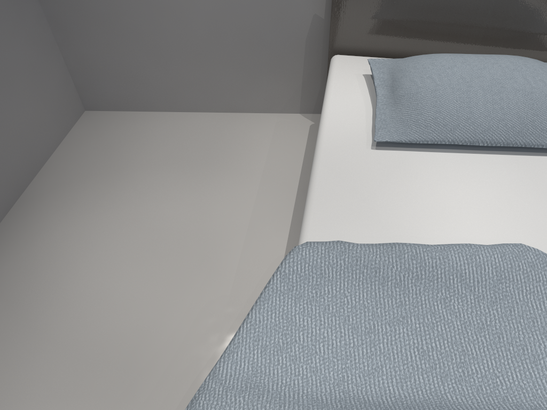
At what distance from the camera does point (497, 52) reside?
185 cm

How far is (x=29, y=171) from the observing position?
2.09 metres

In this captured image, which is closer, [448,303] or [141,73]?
[448,303]

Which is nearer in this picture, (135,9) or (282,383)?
(282,383)

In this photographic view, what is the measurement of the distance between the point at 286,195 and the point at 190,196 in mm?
412

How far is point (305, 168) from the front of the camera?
2114 mm

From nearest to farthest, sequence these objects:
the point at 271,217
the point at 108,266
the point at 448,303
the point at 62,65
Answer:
the point at 448,303
the point at 108,266
the point at 271,217
the point at 62,65

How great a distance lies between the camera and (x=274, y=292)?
1189 mm

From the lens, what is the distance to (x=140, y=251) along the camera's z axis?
1.86 meters

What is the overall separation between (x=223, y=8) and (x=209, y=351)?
4.46ft

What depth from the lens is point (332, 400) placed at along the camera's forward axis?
1000mm

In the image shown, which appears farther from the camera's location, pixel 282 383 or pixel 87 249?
pixel 87 249

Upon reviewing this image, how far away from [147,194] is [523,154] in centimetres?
145

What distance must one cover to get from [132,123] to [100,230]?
0.66 meters

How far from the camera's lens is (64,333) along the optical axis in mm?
1640

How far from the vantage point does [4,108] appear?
189cm

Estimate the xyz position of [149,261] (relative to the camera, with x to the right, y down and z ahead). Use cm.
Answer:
(-48, 22, 182)

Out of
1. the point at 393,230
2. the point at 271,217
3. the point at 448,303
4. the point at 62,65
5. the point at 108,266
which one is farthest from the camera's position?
the point at 62,65

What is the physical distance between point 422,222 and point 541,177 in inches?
17.1

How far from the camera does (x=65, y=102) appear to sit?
227 cm

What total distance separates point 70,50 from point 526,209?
77.8 inches

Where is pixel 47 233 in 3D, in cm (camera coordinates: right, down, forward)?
(-92, 11, 193)

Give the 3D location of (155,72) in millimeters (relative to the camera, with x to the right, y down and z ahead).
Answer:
(-554, -622, 2228)
